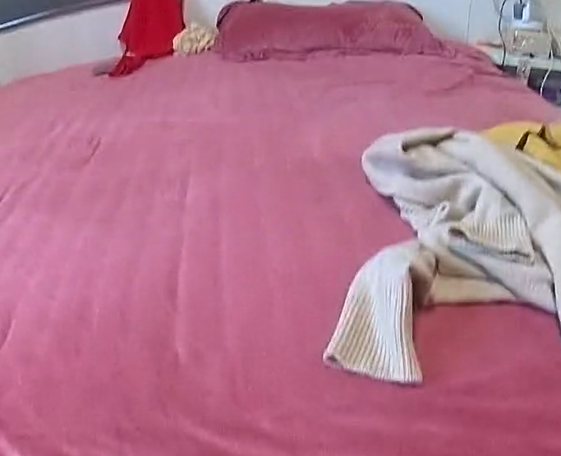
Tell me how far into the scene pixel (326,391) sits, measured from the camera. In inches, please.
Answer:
I'd say 15.4 inches.
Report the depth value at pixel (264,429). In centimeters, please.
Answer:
Looks like 36.3 centimeters.
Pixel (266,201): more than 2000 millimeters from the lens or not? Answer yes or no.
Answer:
no
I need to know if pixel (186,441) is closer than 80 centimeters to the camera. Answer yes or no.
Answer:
yes
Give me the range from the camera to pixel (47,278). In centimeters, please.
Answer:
Pixel (47,278) sits about 55.5 centimeters away.
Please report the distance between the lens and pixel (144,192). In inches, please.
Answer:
28.3 inches from the camera.
